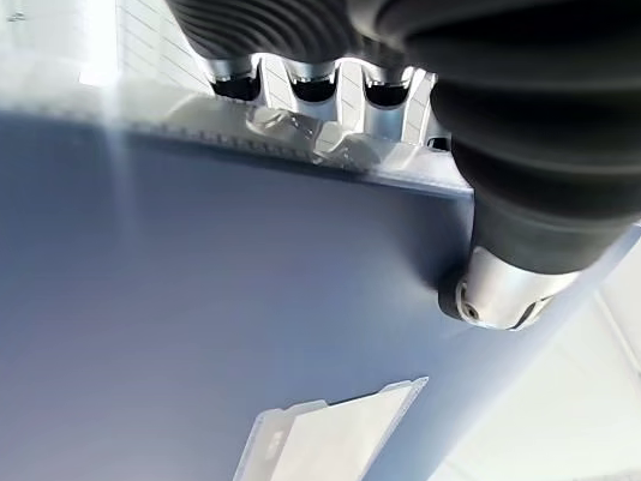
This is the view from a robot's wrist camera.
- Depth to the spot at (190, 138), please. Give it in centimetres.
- 6.8 centimetres.
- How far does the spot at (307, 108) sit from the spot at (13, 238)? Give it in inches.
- 3.9 inches.
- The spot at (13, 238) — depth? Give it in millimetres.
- 66 millimetres.
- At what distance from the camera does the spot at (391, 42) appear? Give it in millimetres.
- 63 millimetres.
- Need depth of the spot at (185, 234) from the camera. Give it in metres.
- 0.076 metres.
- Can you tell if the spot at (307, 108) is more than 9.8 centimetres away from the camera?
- Yes.
